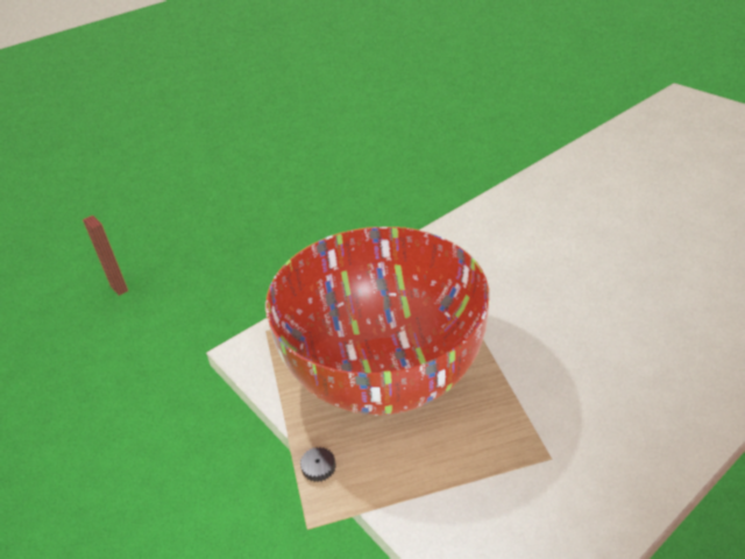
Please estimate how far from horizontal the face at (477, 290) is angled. Approx. 84 degrees.
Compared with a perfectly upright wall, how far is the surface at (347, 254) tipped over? Approx. 6 degrees.
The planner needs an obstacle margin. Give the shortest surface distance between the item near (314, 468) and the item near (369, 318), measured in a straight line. Approx. 0.047 metres.
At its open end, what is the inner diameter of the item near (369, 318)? Approx. 0.254 metres.
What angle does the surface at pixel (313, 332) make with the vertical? Approx. 42 degrees.
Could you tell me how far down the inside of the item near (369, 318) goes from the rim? Approx. 0.133 metres.
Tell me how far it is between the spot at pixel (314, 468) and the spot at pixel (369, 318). Approx. 0.239 metres.
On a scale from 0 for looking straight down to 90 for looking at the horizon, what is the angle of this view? Approx. 50 degrees.
